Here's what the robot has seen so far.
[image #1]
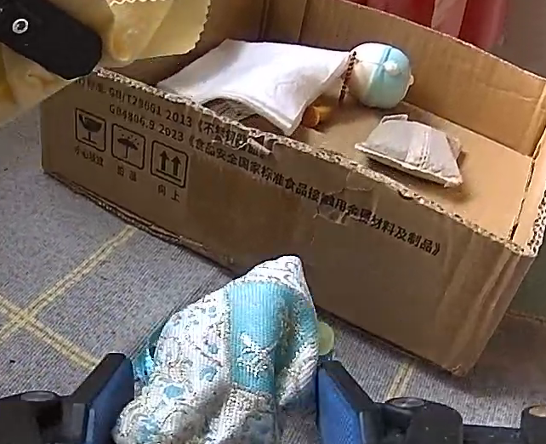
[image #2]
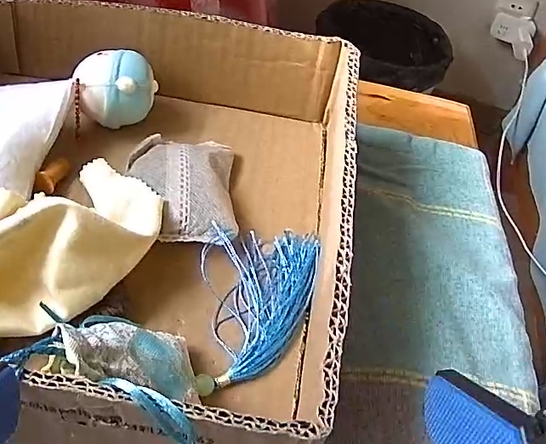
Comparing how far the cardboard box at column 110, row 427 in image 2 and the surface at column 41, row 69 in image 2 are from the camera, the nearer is the cardboard box at column 110, row 427 in image 2.
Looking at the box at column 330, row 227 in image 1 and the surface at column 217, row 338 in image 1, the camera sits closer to the surface at column 217, row 338 in image 1.
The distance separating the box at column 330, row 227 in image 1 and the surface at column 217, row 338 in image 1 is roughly one hundred thirty-three millimetres.
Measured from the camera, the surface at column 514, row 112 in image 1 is four hundred forty millimetres away.
